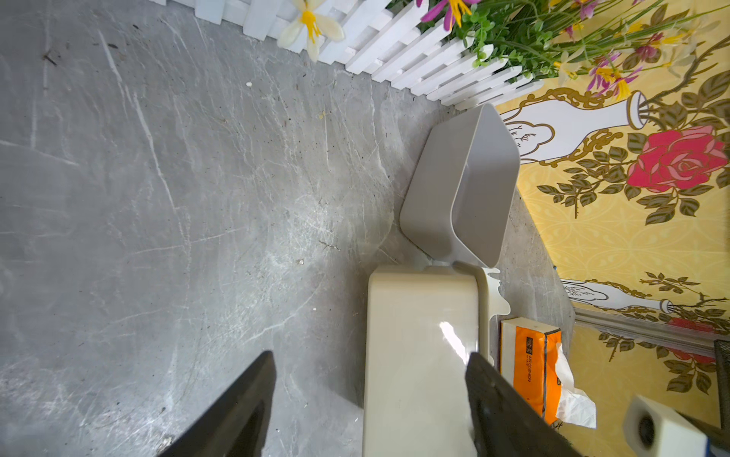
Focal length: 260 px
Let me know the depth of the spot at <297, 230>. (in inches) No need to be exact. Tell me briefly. The range from the camera to the spot at <297, 230> is 10 in.
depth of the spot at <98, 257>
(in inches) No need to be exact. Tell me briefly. Measured from the camera, the spot at <98, 257> is 7 in away.
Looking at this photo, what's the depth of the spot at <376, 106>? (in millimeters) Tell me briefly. The spot at <376, 106> lies at roughly 333 mm from the camera.
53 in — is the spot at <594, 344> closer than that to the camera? yes
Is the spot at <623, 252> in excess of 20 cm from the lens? yes
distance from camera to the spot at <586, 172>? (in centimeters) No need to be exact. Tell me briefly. The spot at <586, 172> lies at roughly 51 cm from the camera.
